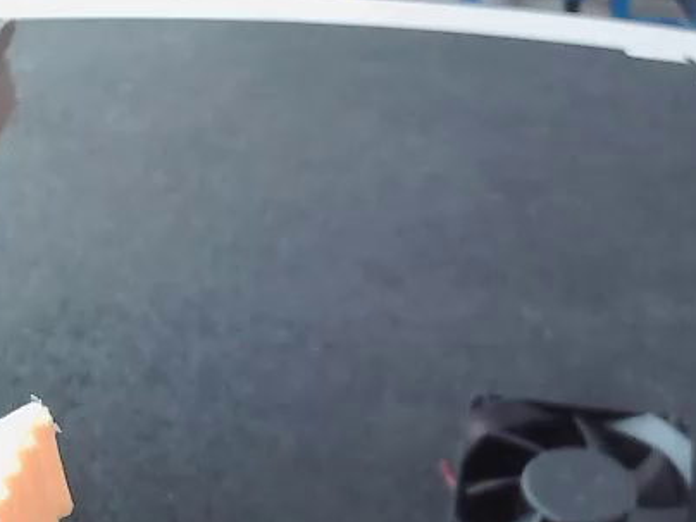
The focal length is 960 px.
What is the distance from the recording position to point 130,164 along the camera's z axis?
641 mm

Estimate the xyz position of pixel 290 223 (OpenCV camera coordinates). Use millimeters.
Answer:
(-35, -23, 571)

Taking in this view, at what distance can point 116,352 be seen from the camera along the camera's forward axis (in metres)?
0.45

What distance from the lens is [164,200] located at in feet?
1.95

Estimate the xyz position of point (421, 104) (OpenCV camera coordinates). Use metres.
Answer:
(0.058, -0.126, 0.753)

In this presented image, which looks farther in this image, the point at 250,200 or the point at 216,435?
the point at 250,200

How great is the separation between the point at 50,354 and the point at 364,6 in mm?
692

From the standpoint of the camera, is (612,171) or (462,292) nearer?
(462,292)

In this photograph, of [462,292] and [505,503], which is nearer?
[505,503]

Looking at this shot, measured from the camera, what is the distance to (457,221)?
0.58 metres

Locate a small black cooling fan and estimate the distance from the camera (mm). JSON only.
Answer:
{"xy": [577, 510], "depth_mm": 321}

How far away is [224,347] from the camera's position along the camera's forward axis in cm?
45.7

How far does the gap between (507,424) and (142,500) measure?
0.15m

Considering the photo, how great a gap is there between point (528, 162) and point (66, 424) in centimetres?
39.0

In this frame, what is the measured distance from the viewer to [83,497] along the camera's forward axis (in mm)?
362

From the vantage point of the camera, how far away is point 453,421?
0.41 meters

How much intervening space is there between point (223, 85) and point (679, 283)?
42.6 centimetres

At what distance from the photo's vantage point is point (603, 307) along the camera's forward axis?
0.50m
